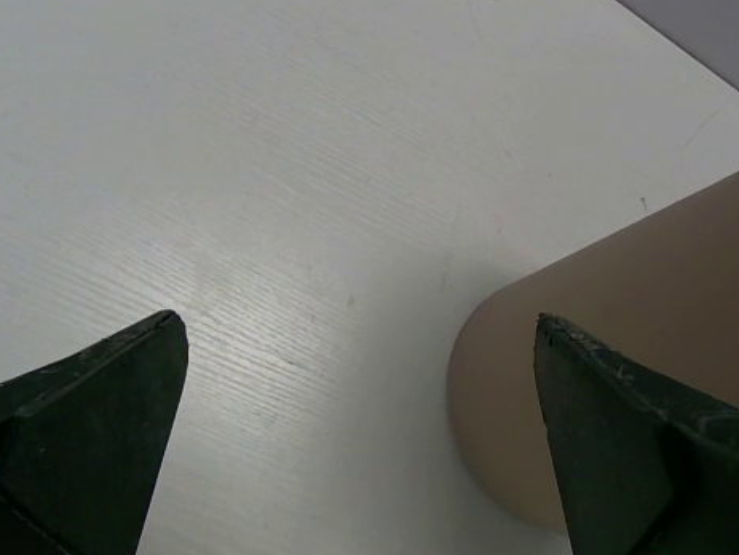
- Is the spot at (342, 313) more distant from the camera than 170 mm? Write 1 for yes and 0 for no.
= 1
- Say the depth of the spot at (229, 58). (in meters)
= 0.383
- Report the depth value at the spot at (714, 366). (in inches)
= 7.6
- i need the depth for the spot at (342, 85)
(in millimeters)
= 407
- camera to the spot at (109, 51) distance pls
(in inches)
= 14.1
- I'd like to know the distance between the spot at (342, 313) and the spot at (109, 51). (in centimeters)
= 20.3
